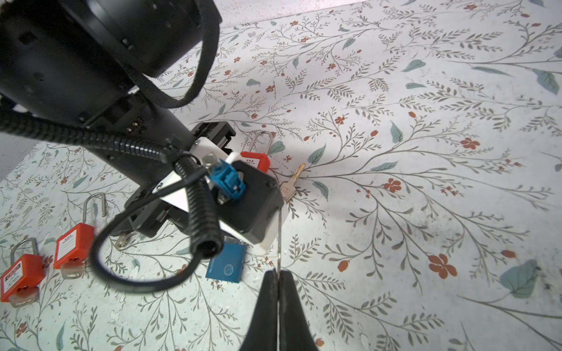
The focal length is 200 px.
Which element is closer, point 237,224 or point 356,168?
point 237,224

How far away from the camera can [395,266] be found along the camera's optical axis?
17.4cm

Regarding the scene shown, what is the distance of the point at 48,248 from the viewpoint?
0.309m

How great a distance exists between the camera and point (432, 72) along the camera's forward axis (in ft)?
0.869

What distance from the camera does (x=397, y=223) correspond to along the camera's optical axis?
7.50 inches

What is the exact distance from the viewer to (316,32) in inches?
15.37

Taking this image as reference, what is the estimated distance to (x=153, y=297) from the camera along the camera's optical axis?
22.3cm

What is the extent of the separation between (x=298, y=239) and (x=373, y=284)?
0.077m

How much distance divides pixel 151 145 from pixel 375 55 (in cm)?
33.8

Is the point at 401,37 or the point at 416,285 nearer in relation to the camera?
the point at 416,285

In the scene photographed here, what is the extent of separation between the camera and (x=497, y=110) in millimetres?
216

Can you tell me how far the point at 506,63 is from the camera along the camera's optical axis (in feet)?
0.787

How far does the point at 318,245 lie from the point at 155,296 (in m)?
0.192

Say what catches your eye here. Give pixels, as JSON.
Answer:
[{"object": "thin grey strip", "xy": [279, 237]}]

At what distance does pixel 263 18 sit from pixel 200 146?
482 millimetres

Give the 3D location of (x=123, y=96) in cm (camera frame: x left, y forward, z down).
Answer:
(10.2, 12.8, -4.4)

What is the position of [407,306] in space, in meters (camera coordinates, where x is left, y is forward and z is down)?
(-0.104, 0.160, 0.105)

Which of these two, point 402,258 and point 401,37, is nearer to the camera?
point 402,258
